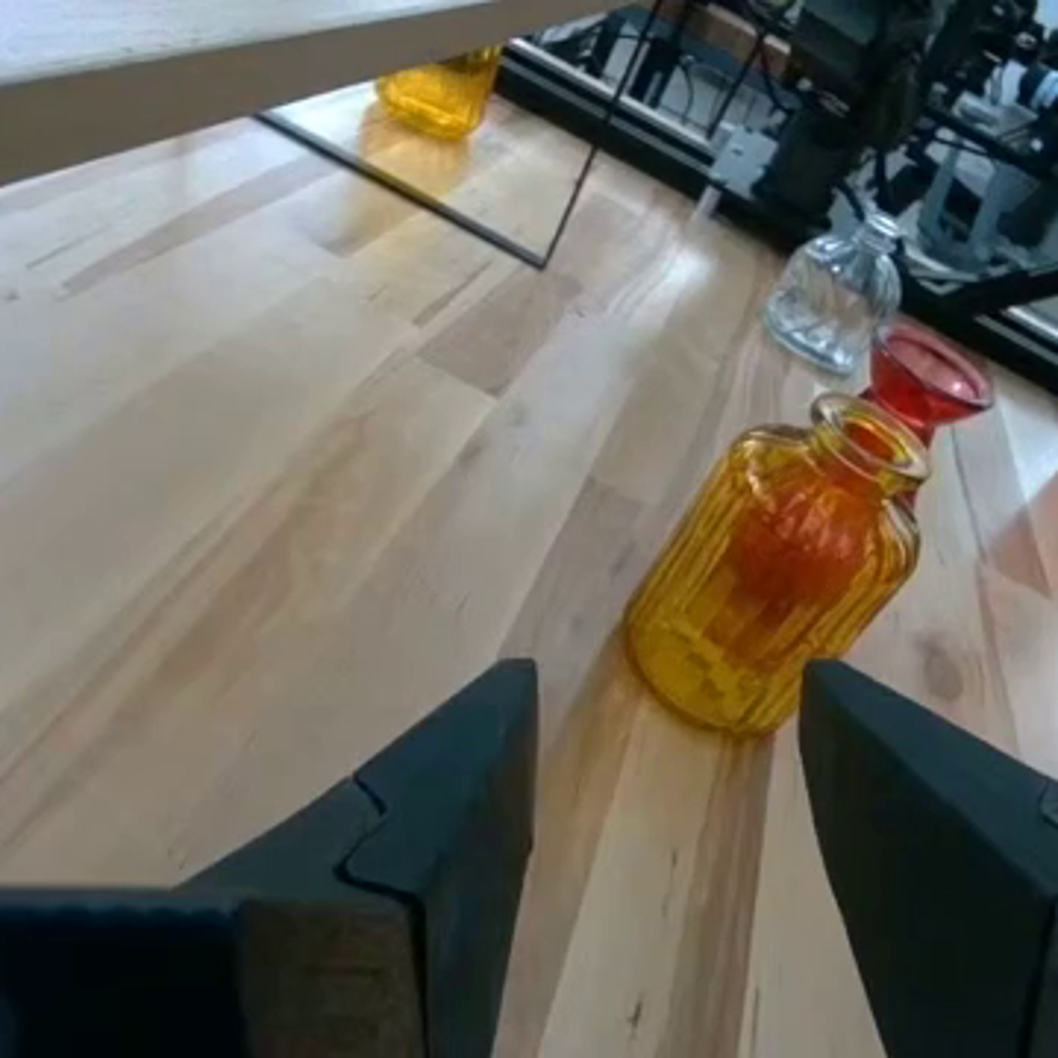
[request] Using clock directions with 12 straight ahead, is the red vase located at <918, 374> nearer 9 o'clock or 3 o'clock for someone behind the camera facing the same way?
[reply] 3 o'clock
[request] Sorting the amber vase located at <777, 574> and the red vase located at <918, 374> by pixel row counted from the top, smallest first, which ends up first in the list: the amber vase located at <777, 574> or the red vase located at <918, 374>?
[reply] the red vase
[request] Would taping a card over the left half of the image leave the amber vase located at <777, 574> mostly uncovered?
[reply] yes
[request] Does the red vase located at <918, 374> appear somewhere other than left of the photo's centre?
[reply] yes
